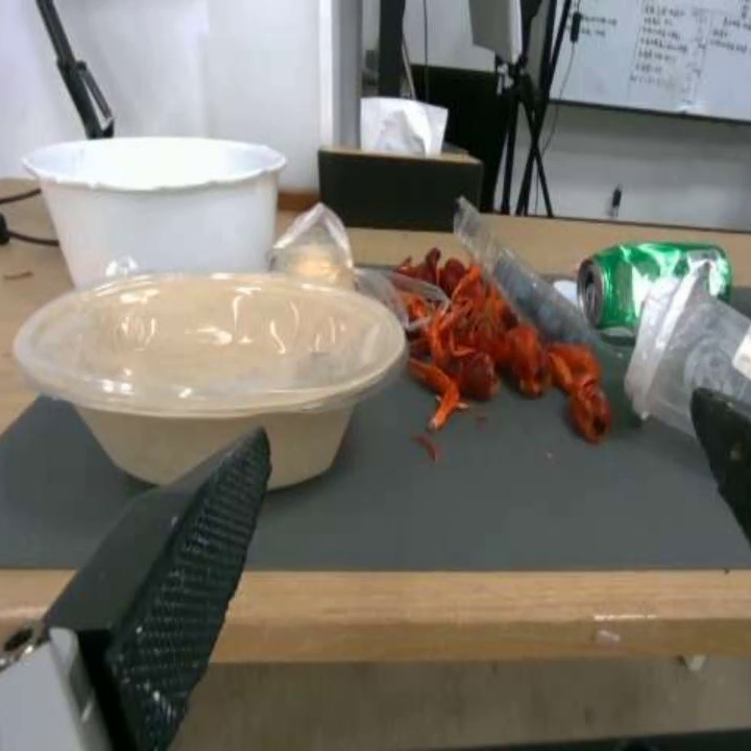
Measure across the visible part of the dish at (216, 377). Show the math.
True size ≈ 17.5 cm
Opposite edges: (19, 367), (379, 386)
Apparent size = √((379 - 19)² + (386 - 367)²) = 361 px
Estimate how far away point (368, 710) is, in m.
1.044
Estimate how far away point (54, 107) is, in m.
0.738
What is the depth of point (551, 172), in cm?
277.3
